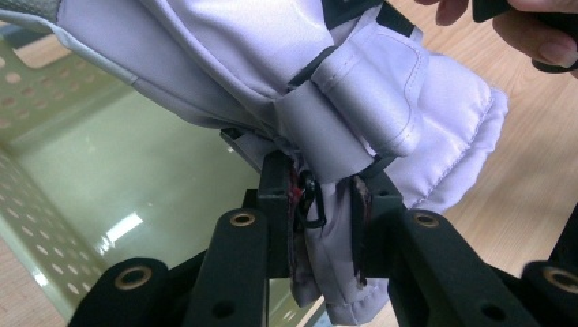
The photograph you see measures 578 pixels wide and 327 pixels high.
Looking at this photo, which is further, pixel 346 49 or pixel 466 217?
pixel 466 217

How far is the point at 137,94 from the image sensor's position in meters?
0.288

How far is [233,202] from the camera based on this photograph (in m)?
0.265

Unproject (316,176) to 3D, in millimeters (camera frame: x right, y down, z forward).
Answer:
(8, 4, 86)

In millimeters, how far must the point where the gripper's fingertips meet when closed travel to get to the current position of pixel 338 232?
28

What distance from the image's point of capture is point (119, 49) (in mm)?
86

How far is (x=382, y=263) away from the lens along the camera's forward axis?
8.2 centimetres

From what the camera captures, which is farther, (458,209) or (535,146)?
(535,146)

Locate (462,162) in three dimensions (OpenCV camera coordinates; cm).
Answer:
(5.7, 0.0, 9.6)

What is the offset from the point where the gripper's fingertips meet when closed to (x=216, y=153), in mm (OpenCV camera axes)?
(-79, -16, 168)

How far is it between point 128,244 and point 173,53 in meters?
0.201

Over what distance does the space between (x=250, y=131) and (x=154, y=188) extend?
19.2 centimetres

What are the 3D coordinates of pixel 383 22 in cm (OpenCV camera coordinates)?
(3.1, -4.5, 9.4)

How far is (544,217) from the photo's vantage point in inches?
12.17

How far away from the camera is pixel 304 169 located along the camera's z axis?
3.59 inches

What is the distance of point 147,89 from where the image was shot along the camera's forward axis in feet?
0.300

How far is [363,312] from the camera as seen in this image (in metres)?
0.097

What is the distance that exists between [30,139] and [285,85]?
0.283 metres

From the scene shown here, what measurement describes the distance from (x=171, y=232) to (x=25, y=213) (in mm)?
95

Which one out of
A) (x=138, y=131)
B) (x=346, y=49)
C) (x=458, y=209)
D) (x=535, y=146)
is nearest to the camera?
(x=346, y=49)

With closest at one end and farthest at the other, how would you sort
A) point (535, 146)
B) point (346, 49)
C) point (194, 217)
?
point (346, 49)
point (194, 217)
point (535, 146)

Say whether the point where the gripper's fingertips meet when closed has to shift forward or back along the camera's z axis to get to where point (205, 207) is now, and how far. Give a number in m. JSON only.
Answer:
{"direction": "forward", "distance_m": 0.145}

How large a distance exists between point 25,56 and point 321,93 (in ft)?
0.861

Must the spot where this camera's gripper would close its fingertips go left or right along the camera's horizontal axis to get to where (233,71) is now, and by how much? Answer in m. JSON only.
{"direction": "left", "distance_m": 0.026}

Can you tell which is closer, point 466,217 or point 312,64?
point 312,64

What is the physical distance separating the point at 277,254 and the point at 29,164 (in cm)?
27.4

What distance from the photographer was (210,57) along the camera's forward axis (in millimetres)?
80
